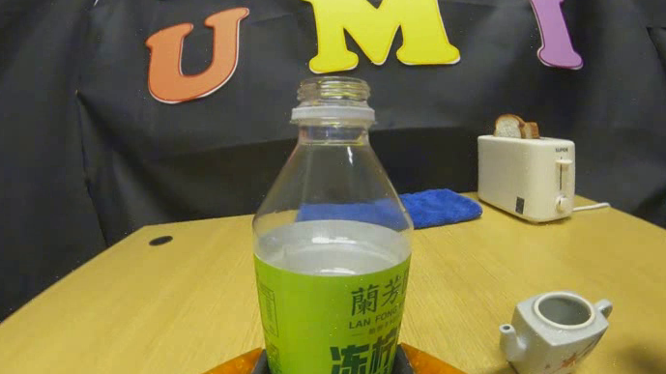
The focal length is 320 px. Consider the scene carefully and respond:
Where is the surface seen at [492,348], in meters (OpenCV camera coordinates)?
(0.130, 0.141, 0.191)

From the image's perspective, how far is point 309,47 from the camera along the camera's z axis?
568mm

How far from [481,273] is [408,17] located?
0.57 meters

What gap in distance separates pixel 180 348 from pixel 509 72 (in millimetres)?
783

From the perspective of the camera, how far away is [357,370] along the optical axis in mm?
97

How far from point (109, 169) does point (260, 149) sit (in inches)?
16.88

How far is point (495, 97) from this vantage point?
574 mm

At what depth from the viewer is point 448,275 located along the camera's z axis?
12.66 inches

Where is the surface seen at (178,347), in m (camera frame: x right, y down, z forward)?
(-0.143, 0.161, 0.220)

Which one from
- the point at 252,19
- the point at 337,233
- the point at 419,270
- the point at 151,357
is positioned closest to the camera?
the point at 337,233

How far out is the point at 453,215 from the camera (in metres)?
0.48

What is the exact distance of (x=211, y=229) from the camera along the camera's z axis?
1.842ft

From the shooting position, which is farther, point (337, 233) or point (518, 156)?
point (518, 156)

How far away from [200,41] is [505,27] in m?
0.68

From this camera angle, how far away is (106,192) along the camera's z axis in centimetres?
65.6

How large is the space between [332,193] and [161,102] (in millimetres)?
675

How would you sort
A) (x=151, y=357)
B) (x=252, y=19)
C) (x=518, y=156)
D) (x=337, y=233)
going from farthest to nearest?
1. (x=252, y=19)
2. (x=518, y=156)
3. (x=151, y=357)
4. (x=337, y=233)

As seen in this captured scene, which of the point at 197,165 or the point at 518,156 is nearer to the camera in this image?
the point at 518,156

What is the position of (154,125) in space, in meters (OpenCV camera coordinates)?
(-0.402, -0.174, 0.611)

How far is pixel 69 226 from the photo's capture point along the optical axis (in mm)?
589

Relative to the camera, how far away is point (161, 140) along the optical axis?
2.006 feet

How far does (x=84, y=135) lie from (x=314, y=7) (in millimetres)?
672

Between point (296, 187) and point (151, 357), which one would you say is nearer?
point (296, 187)
